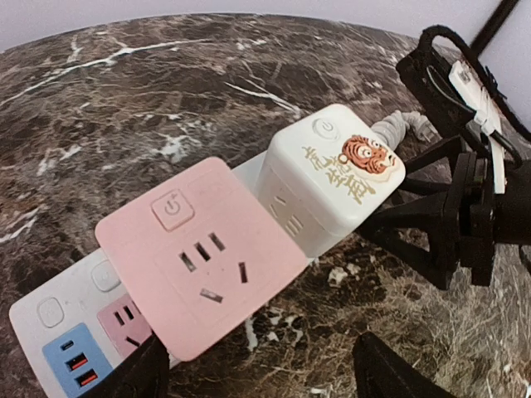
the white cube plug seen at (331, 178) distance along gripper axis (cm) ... 5.2
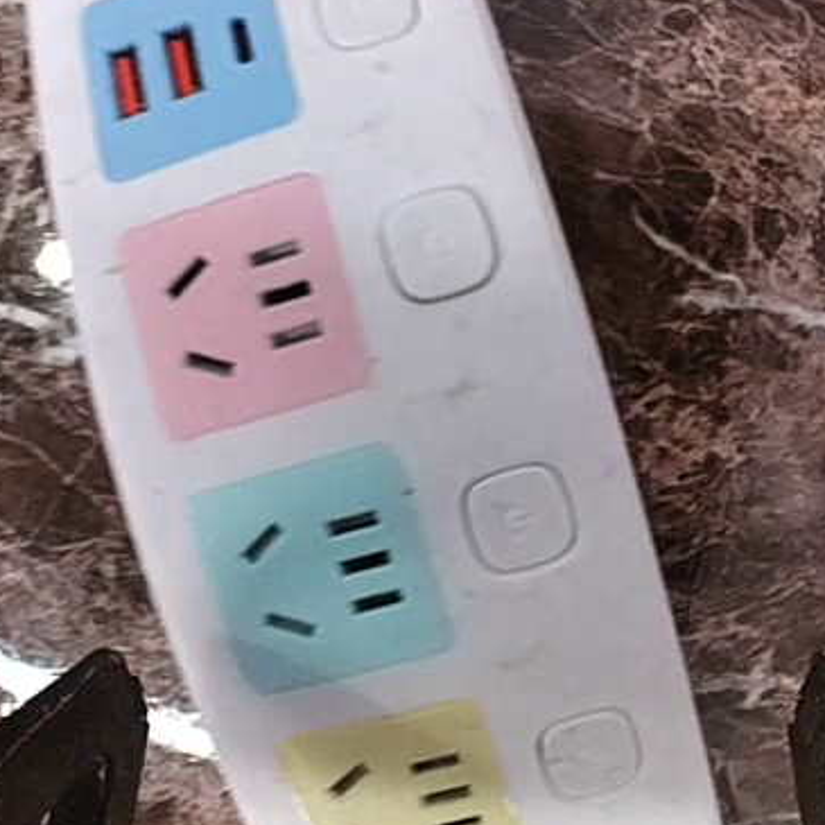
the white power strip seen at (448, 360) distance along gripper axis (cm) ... 3.7
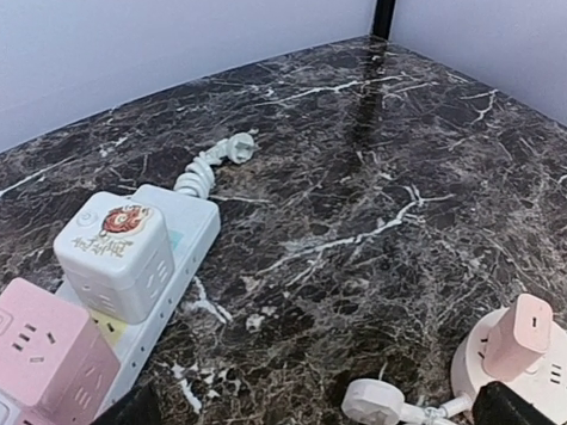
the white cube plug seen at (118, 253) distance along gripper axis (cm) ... 11.4
